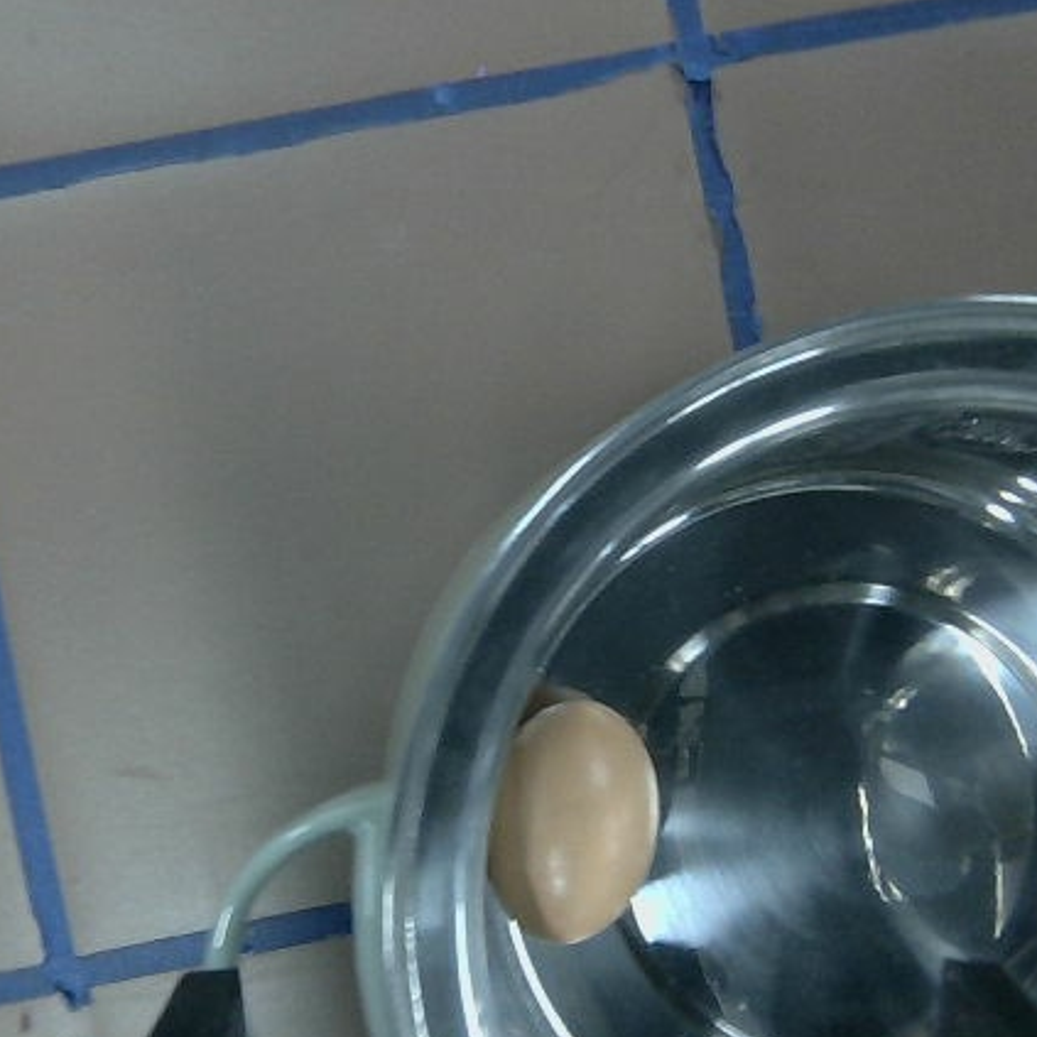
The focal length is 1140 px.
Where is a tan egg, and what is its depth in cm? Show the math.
Position in the image: (572, 844)
Opposite edges: (553, 940), (600, 704)
Span in the image = √((600 - 553)² + (940 - 704)²) = 241 px
True span ≈ 5.8 cm
Depth = focal length × true span / span in the image = 1140 × 5.8 / 241 = 27.4 cm
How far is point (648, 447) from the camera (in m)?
0.217
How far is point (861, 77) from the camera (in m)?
0.354
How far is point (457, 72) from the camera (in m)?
0.350
